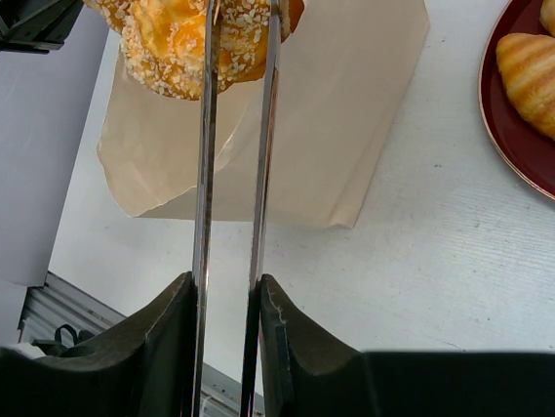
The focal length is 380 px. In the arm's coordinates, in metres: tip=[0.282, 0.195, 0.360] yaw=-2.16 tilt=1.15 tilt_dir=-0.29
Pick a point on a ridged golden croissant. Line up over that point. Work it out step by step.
Ridged golden croissant: at (528, 73)
Where the gripper would land: (403, 299)
Error right in the picture ≈ 0.132 m
Error up in the picture ≈ 0.207 m
Picture right, in the arm's axes = (cos(yaw), sin(yaw)) = (cos(-2.16), sin(-2.16)) = (-0.556, -0.831)
Picture up, in the arm's axes = (-sin(yaw), cos(yaw)) = (0.831, -0.556)
Move = error right * picture right + error up * picture up = 0.132 * (-0.556, -0.831) + 0.207 * (0.831, -0.556) = (0.099, -0.225) m
New position = tip + move = (0.282, 0.195) + (0.099, -0.225) = (0.381, -0.030) m
Distance to move = sqrt(0.099^2 + (-0.225)^2) = 0.246 m
Lined up already (within 0.02 m)? 0.246 >= 0.02, so no
